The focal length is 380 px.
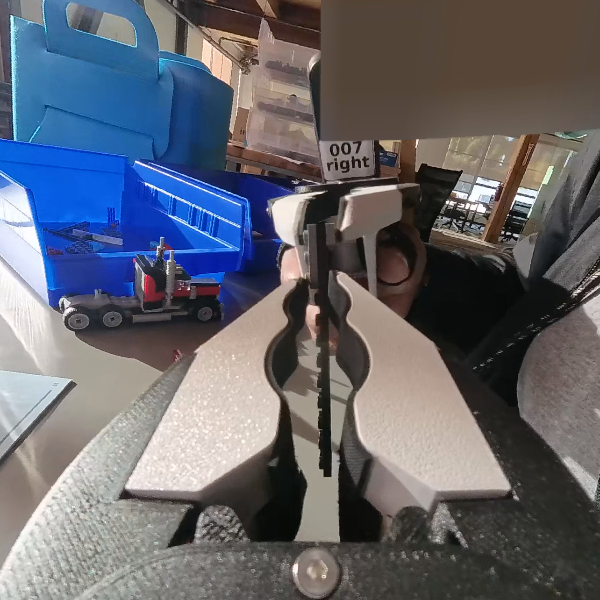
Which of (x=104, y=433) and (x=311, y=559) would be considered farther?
(x=104, y=433)

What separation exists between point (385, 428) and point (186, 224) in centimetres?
49.0

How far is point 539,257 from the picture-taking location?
31.4 centimetres

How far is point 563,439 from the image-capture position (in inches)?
7.00

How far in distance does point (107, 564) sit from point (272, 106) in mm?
1980

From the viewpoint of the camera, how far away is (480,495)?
0.061m

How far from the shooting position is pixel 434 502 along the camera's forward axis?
0.060 m

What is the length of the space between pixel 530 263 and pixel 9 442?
40.3 cm

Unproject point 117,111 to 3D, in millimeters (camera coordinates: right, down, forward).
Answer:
(-306, -316, 673)

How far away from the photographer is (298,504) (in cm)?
20.1

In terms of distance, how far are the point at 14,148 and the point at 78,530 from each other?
23.44 inches

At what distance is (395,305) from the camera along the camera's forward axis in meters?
0.258

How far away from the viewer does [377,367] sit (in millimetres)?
88

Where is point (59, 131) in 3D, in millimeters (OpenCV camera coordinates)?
(-416, -291, 694)

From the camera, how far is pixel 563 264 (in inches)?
8.99

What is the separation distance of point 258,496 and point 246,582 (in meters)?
0.023

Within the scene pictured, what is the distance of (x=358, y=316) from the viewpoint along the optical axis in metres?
0.108

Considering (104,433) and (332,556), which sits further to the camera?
(104,433)

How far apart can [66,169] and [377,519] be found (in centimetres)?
59.5

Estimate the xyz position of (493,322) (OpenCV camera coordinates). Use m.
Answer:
(0.186, 0.023, 0.349)
